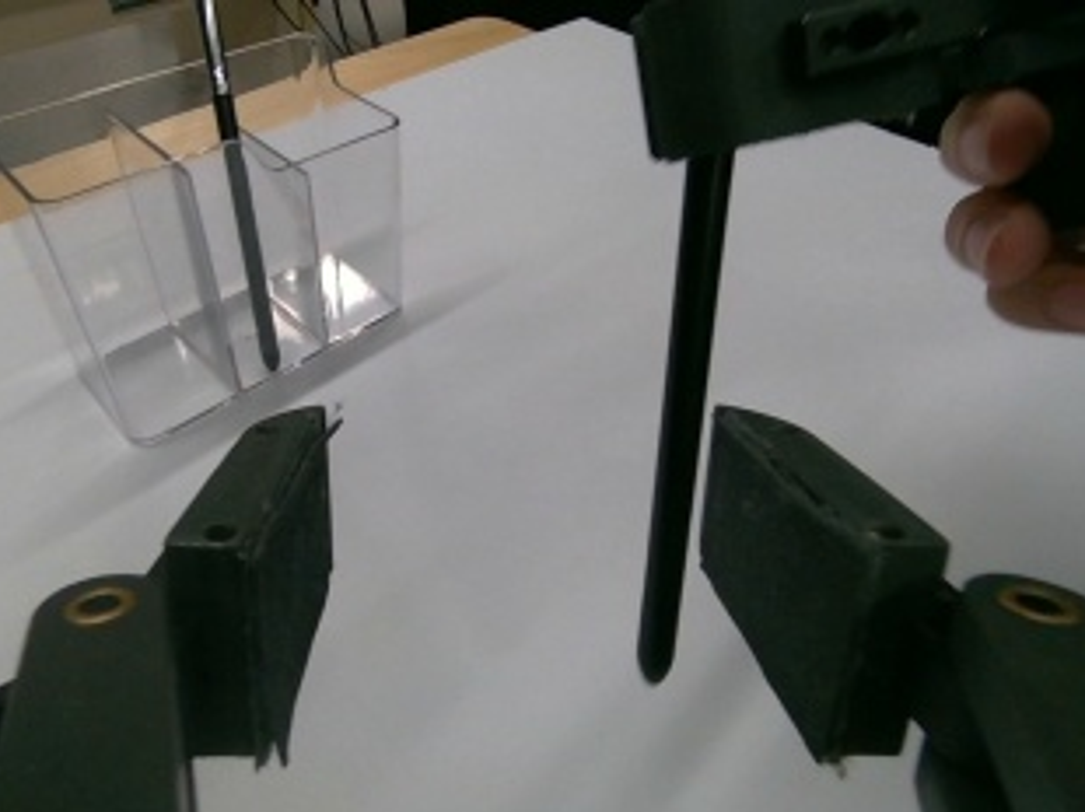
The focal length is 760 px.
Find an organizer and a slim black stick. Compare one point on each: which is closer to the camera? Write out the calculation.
Organizer: pixel (92, 148), depth ~ 25.5 cm
Slim black stick: pixel (705, 183), depth ~ 11.3 cm
Compare the depths: 11.3 < 25.5
Answer: slim black stick
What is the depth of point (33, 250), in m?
0.238
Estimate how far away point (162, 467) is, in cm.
27.0
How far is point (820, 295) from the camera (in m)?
0.346
